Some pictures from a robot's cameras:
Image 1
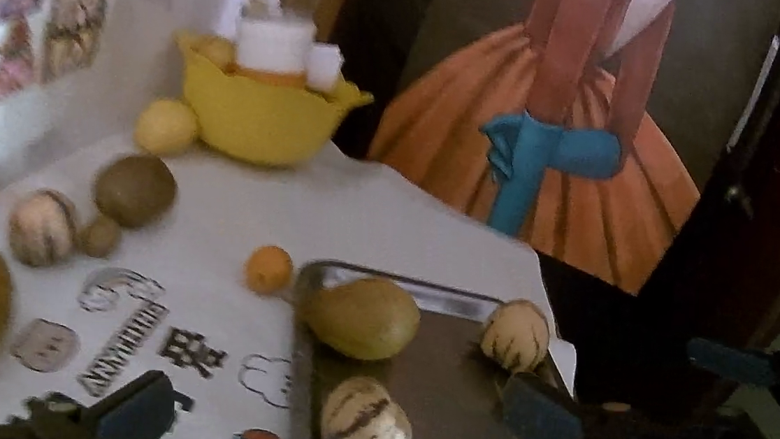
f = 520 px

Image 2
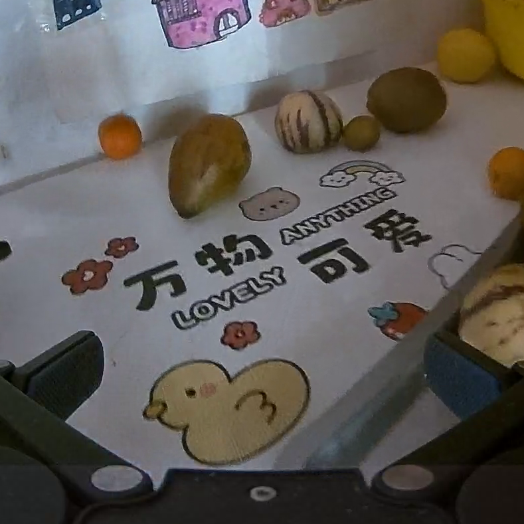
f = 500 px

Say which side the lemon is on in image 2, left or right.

Right

